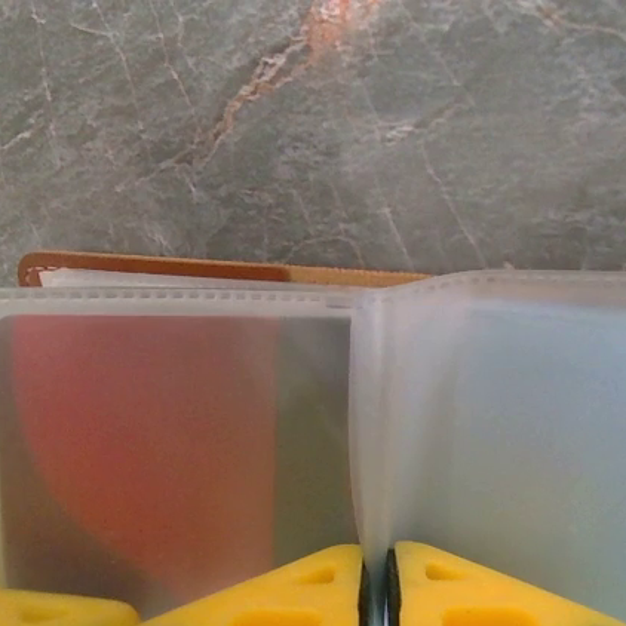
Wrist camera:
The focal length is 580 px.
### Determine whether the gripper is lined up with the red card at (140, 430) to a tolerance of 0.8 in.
No

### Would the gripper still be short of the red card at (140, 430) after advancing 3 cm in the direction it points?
No

